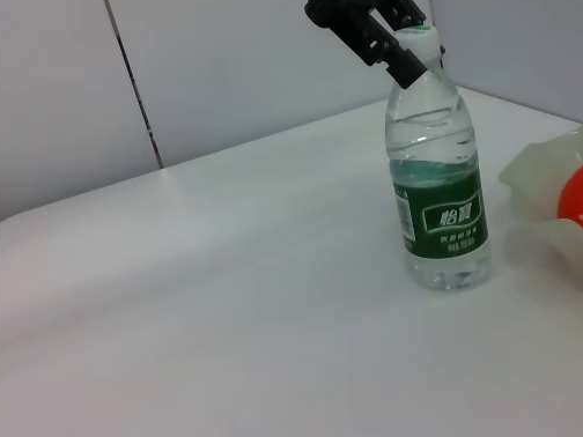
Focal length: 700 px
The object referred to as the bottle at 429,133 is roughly 7.2 inches long.
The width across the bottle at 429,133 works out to 2.3 inches.
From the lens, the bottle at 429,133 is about 17.9 inches away.
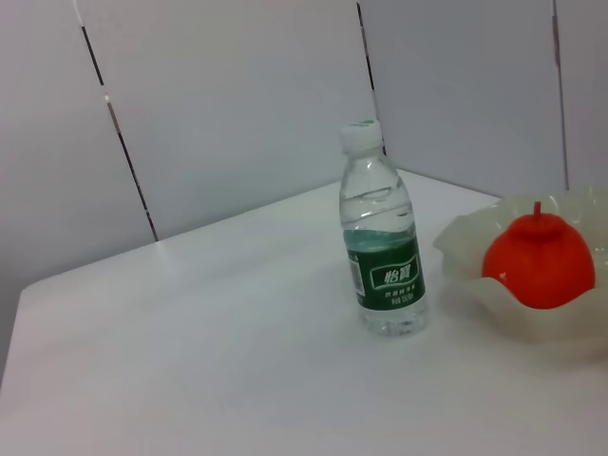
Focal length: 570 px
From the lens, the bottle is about 18.0 inches away.
